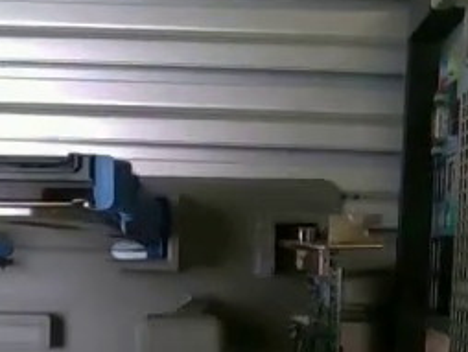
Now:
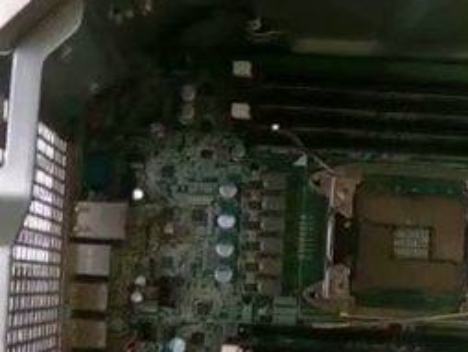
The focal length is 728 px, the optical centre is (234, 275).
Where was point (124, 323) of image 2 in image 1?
out of view
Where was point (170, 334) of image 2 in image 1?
out of view
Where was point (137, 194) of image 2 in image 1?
out of view
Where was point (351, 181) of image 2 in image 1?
out of view
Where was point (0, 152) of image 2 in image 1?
out of view
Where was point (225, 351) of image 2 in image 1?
out of view
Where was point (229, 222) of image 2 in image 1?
out of view
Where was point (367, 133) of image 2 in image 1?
out of view
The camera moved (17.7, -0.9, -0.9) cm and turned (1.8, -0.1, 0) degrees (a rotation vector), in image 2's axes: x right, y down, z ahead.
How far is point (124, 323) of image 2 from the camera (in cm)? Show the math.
In image 1: out of view, so can't triangulate
Estimated depth: about 36.0 cm
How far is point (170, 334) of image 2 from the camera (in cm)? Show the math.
In image 1: out of view, so can't triangulate
Estimated depth: about 36.2 cm
